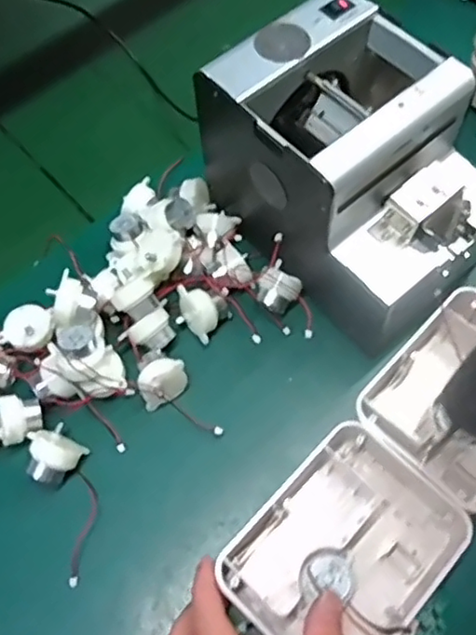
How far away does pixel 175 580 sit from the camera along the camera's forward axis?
397 mm

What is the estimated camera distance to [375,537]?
393mm

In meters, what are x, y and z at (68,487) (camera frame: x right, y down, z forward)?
(-0.112, 0.112, 0.417)

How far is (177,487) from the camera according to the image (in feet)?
1.37

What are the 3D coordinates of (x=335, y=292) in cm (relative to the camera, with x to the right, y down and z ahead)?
(6.6, -1.7, 42.2)

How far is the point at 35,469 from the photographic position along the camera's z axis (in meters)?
0.40

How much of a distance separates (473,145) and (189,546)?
1.306 ft

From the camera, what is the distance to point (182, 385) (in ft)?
1.41

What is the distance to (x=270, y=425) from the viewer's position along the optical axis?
435mm

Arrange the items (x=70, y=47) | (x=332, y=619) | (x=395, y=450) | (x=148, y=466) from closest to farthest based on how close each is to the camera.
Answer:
(x=332, y=619) → (x=395, y=450) → (x=148, y=466) → (x=70, y=47)

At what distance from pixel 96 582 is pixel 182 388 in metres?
0.13

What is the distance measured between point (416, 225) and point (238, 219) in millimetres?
145

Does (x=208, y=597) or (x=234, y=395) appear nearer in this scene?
(x=208, y=597)

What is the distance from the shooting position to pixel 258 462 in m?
0.42

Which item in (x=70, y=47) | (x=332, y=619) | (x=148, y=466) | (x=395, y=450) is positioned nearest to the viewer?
(x=332, y=619)

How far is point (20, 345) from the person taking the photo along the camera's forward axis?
442mm

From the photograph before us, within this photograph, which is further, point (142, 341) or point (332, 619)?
point (142, 341)

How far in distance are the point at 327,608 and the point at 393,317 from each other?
0.569 ft

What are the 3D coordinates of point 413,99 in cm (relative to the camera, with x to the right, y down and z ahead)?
(10.4, -12.9, 36.4)

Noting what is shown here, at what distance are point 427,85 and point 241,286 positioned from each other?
183 millimetres

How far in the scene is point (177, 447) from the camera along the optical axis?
0.42 m

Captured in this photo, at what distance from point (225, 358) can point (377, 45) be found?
23.9 centimetres

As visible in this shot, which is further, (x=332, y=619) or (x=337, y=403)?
(x=337, y=403)
